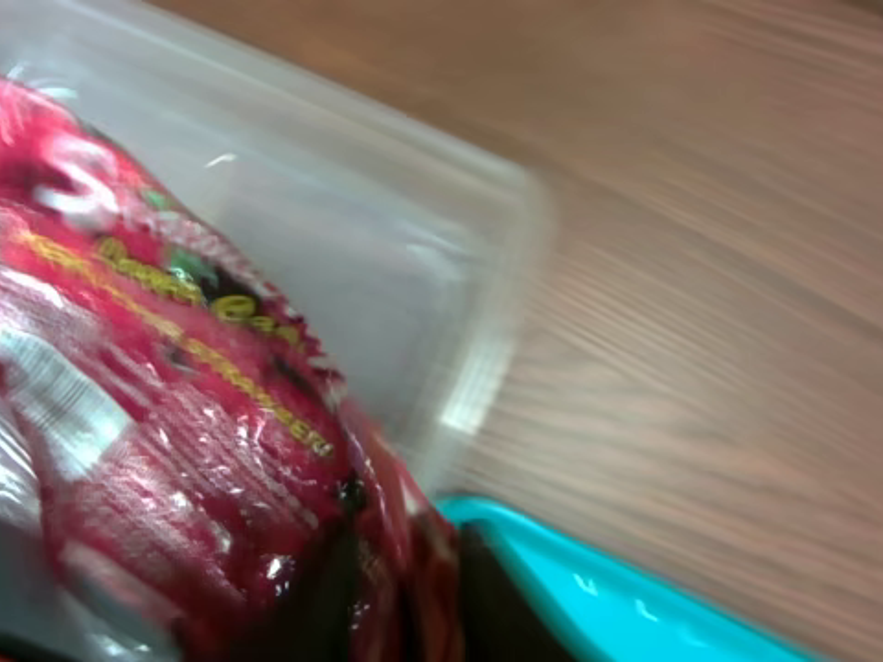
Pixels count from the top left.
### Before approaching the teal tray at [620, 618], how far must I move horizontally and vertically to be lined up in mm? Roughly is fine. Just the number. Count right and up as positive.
[108, -190]

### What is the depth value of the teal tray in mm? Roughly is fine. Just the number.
300

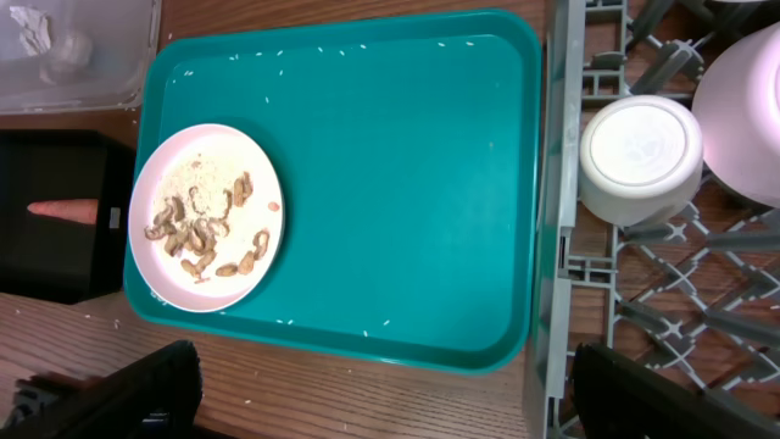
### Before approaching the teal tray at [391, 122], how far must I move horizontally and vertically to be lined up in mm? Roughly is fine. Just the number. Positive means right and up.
[3, 0]

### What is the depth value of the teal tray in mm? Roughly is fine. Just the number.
360

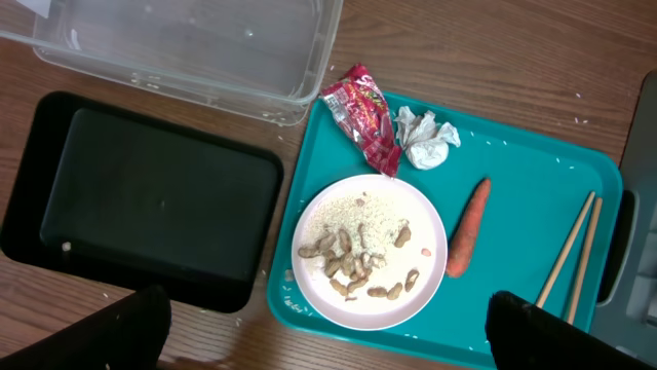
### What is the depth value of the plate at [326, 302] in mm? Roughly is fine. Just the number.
402

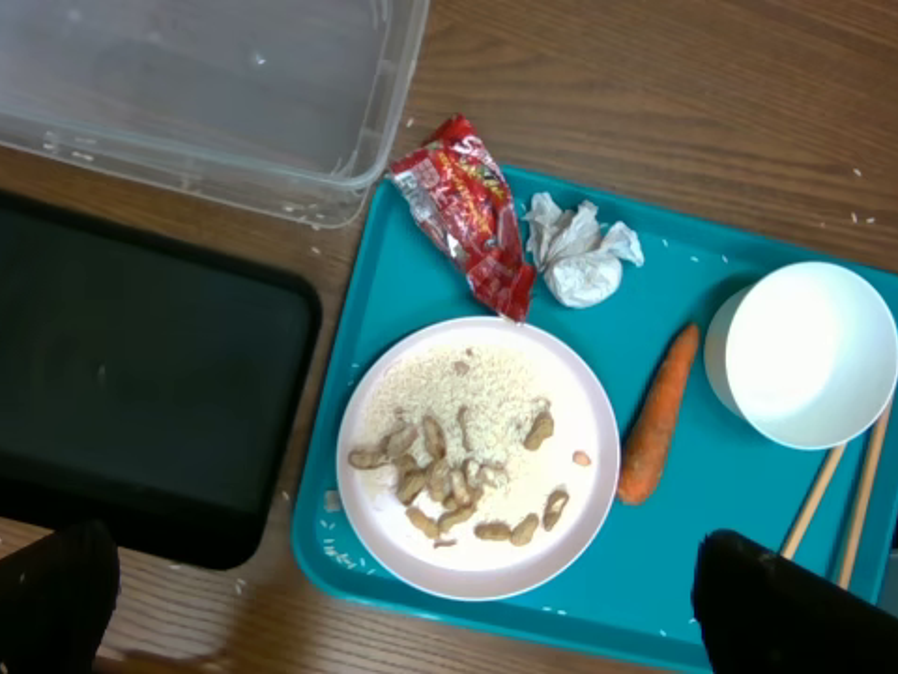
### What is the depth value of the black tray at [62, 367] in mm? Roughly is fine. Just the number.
394

